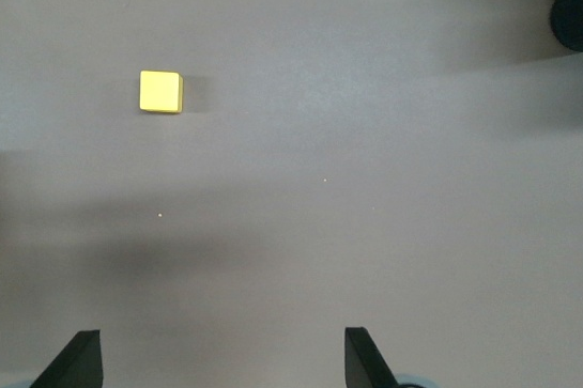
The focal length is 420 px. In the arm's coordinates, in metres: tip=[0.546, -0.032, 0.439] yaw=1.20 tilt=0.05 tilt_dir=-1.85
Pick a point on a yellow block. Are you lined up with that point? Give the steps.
Yellow block: at (160, 92)
Spot straight below the gripper: (256, 189)
Offset right in the image ≈ -0.121 m
Offset up in the image ≈ 0.137 m
Image right, in the arm's axes = (cos(yaw), sin(yaw)) = (cos(1.20), sin(1.20)) = (0.362, 0.932)
Image up, in the arm's axes = (-sin(yaw), cos(yaw)) = (-0.932, 0.362)
Move = offset right × image right + offset up × image up = -0.121 × (0.362, 0.932) + 0.137 × (-0.932, 0.362) = (-0.171, -0.063) m
Target = tip + move = (0.546, -0.032) + (-0.171, -0.063) = (0.375, -0.095) m
Length of the move = √((-0.171)² + (-0.063)²) = 0.182 m
Lined up (within 0.02 m)? 0.182 ≥ 0.02, so no
